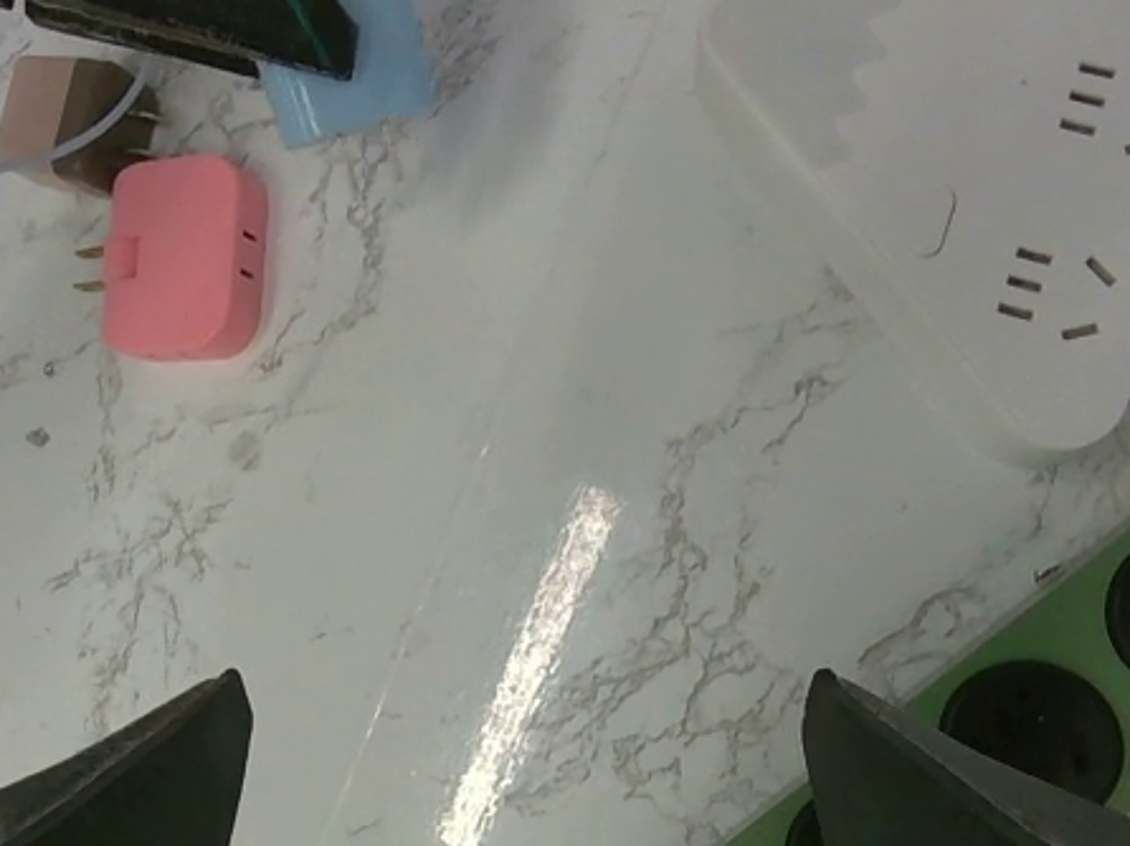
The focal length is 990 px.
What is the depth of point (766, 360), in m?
0.270
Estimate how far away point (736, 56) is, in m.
0.227
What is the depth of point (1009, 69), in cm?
21.6
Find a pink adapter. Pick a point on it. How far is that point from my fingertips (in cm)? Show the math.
Where the fingertips would meet: pixel (522, 703), depth ~ 14.9 cm
Pink adapter: pixel (188, 277), depth ~ 32.1 cm
Forward = object depth - fingertip depth = 32.1 - 14.9 = 17.2 cm
Right of the fingertips ~ -11.1 cm
Down from the fingertips ~ -11.4 cm
Straight-line distance = sqrt(forward**2 + right**2 + down**2) = sqrt(17.2**2 + (-11.1)**2 + (-11.4)**2) = 23.4 cm
